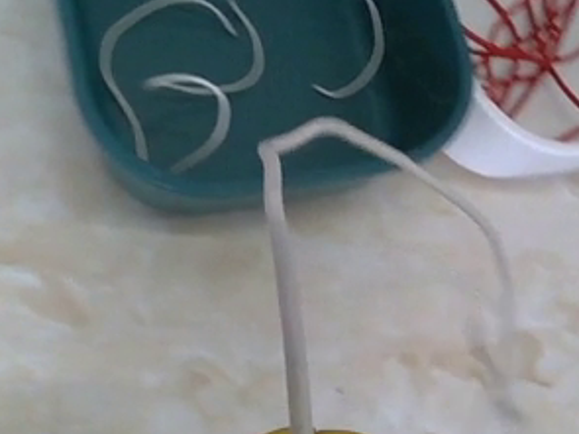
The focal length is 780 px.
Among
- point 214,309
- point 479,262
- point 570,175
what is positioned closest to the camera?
point 214,309

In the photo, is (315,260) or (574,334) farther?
(574,334)

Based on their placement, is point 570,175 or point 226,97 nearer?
point 226,97

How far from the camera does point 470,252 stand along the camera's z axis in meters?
0.376

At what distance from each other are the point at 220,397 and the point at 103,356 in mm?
51

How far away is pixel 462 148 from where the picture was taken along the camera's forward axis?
0.366m

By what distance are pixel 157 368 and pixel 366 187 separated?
5.08 inches

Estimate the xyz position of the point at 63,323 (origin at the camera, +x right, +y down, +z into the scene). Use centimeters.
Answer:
(-9.0, 4.2, 31.3)

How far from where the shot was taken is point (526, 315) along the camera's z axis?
37.4 cm

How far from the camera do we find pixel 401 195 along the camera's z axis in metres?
0.376

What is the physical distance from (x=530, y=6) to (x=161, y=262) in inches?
10.08

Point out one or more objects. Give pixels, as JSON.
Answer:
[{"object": "white cable", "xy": [285, 299]}]

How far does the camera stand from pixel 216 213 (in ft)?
1.131

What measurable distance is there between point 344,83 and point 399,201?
64 millimetres

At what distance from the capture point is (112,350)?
31.5 centimetres

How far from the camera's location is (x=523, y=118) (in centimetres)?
40.7

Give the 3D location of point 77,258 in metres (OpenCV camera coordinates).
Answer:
(-0.087, 0.017, 0.323)

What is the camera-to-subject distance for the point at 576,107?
1.375 ft
